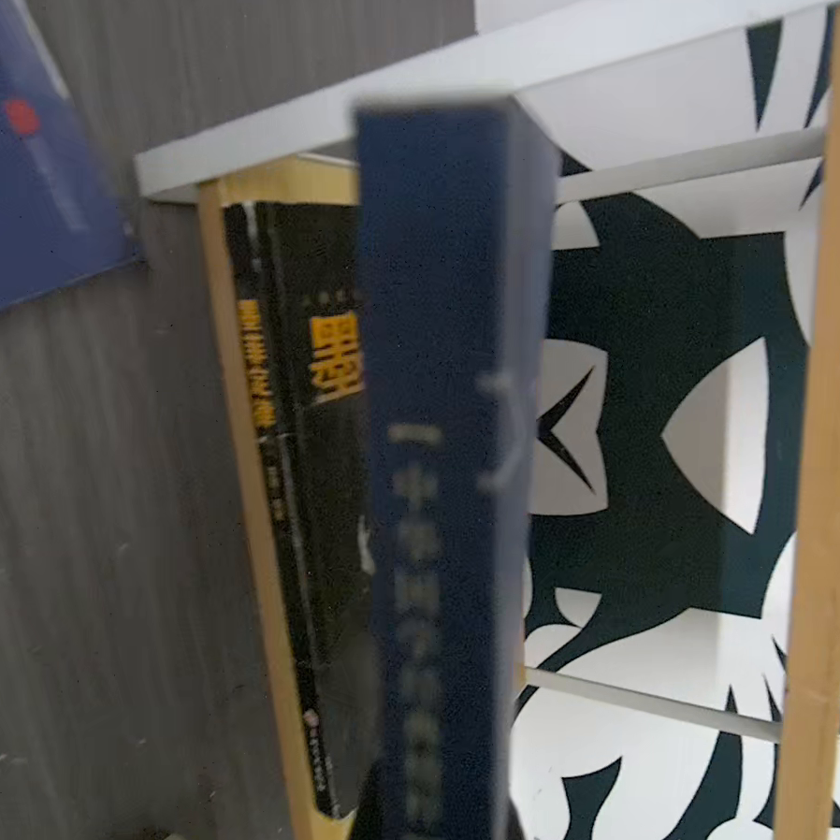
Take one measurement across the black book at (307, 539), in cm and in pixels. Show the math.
Physical size ≈ 20.4 cm
Edges: (290, 204), (321, 812)
Size in pixels = √((321 - 290)² + (812 - 204)²) = 609 px
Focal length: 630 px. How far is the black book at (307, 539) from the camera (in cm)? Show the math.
Depth = focal length × physical size / size in pixels = 630 × 20.4 / 609 = 21.1 cm
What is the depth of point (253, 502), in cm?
21.5
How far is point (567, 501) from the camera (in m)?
0.47
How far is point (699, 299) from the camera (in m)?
0.39
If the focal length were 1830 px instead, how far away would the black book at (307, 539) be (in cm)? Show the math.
Depth = focal length × physical size / size in pixels = 1830 × 20.4 / 609 = 61.3 cm
